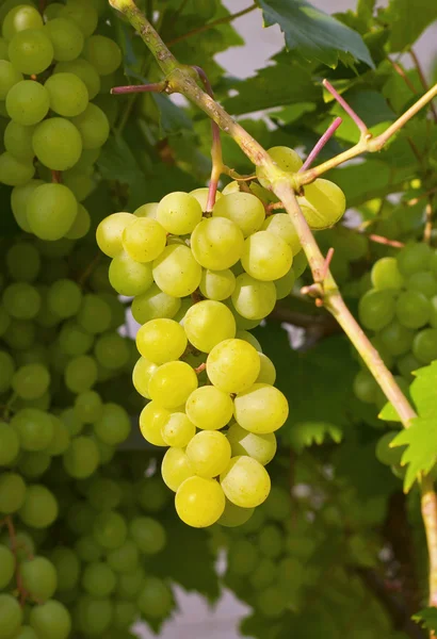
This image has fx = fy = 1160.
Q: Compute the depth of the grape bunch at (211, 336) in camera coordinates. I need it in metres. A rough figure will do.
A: Roughly 0.46 m.
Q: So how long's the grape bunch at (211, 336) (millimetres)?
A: Roughly 135 mm.
